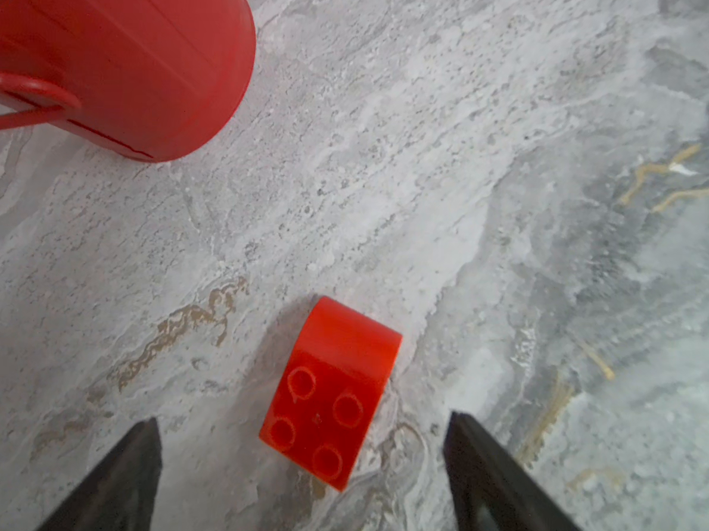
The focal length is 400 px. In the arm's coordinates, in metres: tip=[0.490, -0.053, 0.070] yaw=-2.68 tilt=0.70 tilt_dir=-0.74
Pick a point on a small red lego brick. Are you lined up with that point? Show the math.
Small red lego brick: at (329, 391)
Spot straight below the gripper: (334, 395)
Offset right in the image ≈ -0.002 m
Offset up in the image ≈ 0.001 m
Image right, in the arm's axes = (cos(yaw), sin(yaw)) = (cos(-2.68), sin(-2.68)) = (-0.895, -0.445)
Image up, in the arm's axes = (-sin(yaw), cos(yaw)) = (0.445, -0.895)
Move = offset right × image right + offset up × image up = -0.002 × (-0.895, -0.445) + 0.001 × (0.445, -0.895) = (0.002, 0.000) m
Goal = tip + move = (0.490, -0.053) + (0.002, 0.000) = (0.492, -0.053) m
Distance to move = √(0.002² + 0.000²) = 0.002 m
Lined up (within 0.02 m)? 0.002 < 0.02, so yes
